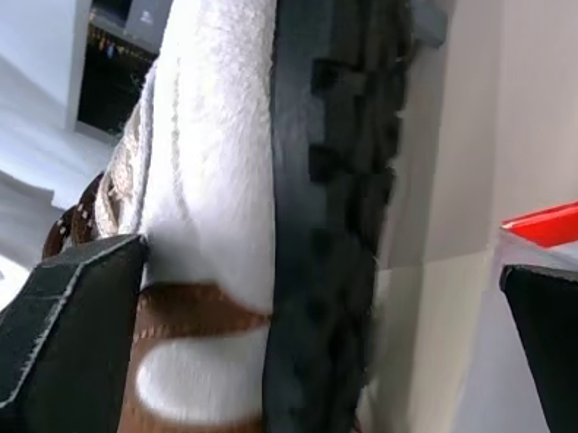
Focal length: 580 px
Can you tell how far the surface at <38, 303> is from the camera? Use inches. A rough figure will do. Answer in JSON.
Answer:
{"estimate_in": 3}
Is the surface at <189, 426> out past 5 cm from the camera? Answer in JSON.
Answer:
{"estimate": true}
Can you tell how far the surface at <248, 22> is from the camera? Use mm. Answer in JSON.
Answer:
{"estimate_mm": 99}
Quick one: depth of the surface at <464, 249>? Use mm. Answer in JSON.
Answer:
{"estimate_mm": 411}
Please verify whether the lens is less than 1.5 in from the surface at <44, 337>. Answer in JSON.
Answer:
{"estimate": false}
